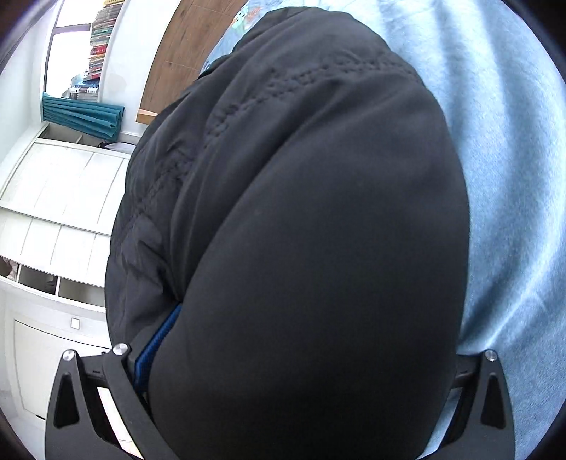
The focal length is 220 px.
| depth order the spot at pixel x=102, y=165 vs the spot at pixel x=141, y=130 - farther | The spot at pixel x=141, y=130 |
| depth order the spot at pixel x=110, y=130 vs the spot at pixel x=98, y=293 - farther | The spot at pixel x=110, y=130 |
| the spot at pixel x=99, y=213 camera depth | 1029 mm |
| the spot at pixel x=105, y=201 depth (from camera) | 1083 mm |
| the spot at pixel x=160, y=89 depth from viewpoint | 1066 mm |
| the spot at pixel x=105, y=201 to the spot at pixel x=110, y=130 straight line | 608 mm |
